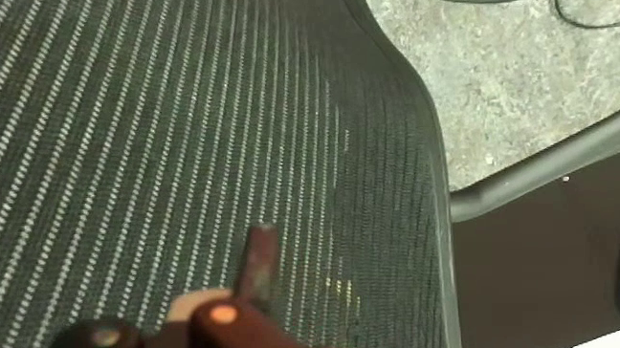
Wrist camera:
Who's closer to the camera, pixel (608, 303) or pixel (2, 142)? pixel (2, 142)
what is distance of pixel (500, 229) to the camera roughly 147 cm
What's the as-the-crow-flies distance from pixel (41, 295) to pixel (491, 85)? roughly 122 cm
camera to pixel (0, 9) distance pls roughly 25 cm
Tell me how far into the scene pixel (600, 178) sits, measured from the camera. roughly 147 cm
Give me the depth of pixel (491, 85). roughly 135 cm
